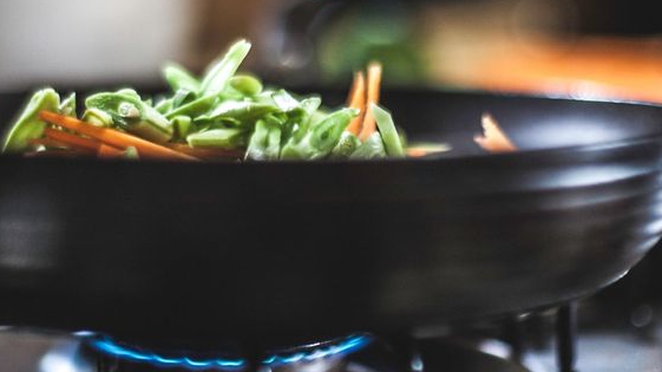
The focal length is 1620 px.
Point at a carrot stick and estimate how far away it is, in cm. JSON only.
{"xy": [113, 137], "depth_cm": 53.0}
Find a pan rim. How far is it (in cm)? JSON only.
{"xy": [498, 157], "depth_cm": 43.0}
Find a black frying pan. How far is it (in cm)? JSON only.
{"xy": [225, 217], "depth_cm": 42.3}
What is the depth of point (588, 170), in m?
0.44
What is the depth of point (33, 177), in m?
0.43
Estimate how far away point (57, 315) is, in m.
0.45
